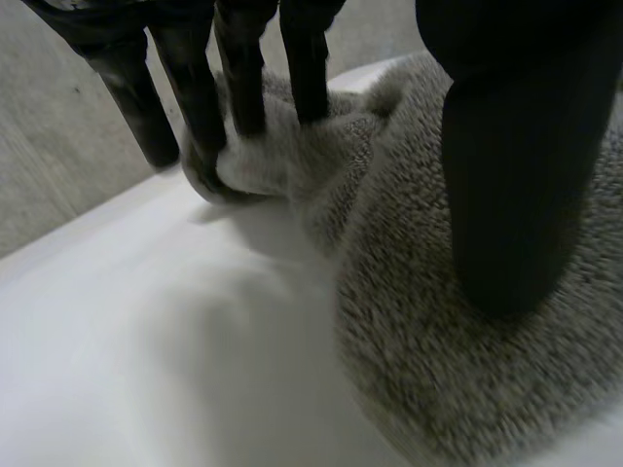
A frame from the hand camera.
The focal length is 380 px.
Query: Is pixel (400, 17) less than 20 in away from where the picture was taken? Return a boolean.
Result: false
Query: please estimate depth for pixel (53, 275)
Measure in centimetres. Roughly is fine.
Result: approx. 40 cm
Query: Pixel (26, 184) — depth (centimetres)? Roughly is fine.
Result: approx. 51 cm
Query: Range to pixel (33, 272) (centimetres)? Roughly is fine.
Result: approx. 43 cm
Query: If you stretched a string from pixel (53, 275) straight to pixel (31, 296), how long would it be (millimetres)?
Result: approx. 31 mm
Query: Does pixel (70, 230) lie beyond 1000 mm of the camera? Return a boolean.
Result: false
